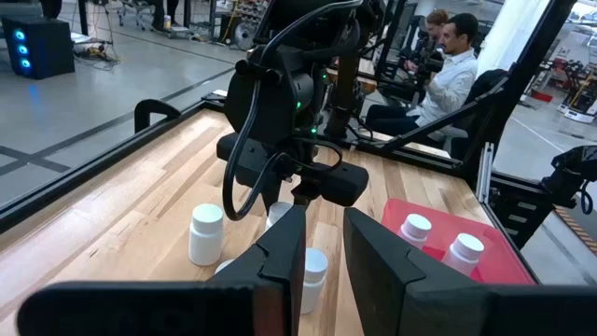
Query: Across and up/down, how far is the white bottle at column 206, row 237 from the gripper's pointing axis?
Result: 12.1 cm to the left and 13.9 cm down
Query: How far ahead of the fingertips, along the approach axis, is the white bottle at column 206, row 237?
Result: 20.9 cm
